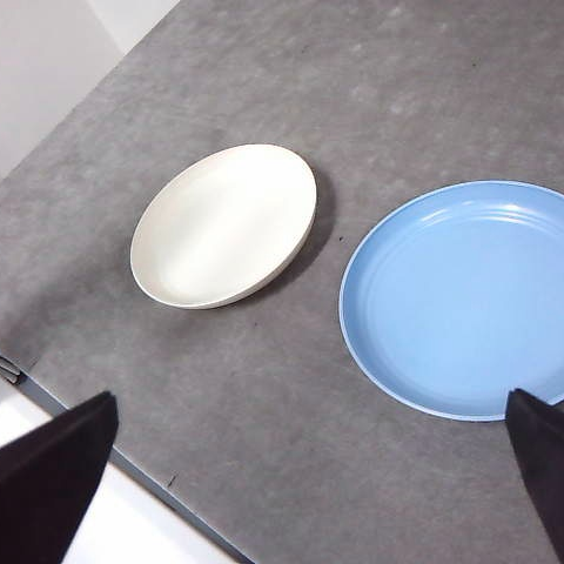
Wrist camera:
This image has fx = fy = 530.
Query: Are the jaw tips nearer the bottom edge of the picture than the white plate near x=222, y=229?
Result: Yes.
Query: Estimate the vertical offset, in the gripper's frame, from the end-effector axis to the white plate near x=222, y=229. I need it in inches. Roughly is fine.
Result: The gripper should go 3 inches down.
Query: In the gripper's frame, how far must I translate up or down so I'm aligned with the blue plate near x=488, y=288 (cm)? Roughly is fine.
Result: Move 8 centimeters down.
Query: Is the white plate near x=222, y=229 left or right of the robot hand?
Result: Going by the photo, left.
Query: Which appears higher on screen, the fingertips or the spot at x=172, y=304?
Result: In the shot, the spot at x=172, y=304 appears higher than the fingertips.
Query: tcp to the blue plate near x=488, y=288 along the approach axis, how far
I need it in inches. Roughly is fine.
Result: Around 10 inches to go.
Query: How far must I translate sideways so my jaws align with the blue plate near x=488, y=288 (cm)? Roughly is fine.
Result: Approximately 13 centimeters to the right.
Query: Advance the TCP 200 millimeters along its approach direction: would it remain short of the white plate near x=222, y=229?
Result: Yes.
